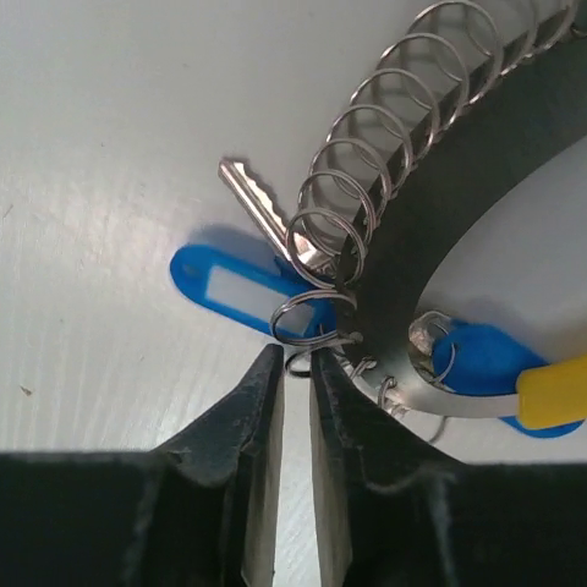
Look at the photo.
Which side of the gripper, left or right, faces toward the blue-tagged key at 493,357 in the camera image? Right.
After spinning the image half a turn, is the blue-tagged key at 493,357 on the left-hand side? Yes.
